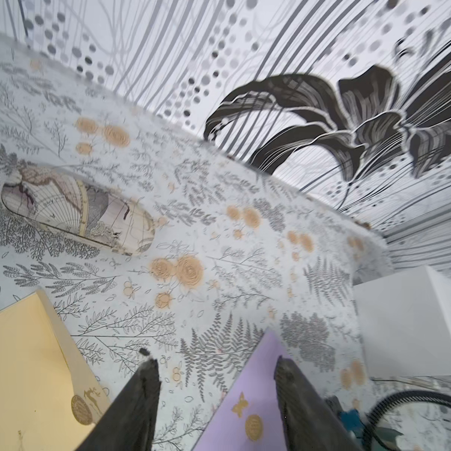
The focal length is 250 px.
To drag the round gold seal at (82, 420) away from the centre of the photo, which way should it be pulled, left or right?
left
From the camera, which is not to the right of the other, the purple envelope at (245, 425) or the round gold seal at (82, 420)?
the round gold seal
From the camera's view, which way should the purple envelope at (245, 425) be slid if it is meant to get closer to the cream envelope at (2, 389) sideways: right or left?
left
